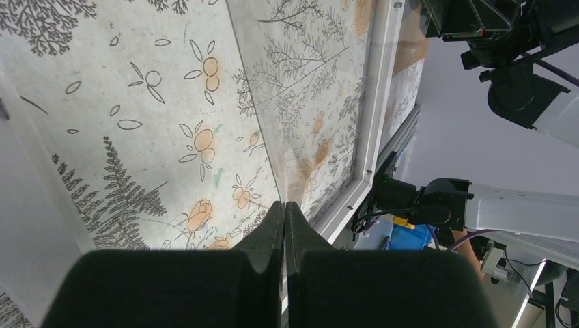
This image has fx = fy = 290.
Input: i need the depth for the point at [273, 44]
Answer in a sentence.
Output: The camera depth at the point at [273, 44] is 0.177 m.
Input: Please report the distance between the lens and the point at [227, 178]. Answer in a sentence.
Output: As far as I can tell, the point at [227, 178] is 0.178 m from the camera.
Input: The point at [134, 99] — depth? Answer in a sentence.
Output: Relative to the camera, the point at [134, 99] sits at a depth of 0.115 m.
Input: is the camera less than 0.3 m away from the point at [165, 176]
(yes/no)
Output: Yes
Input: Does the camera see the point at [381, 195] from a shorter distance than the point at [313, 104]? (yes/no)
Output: No
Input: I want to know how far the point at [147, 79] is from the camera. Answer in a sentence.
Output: The camera sees the point at [147, 79] at a depth of 0.117 m.
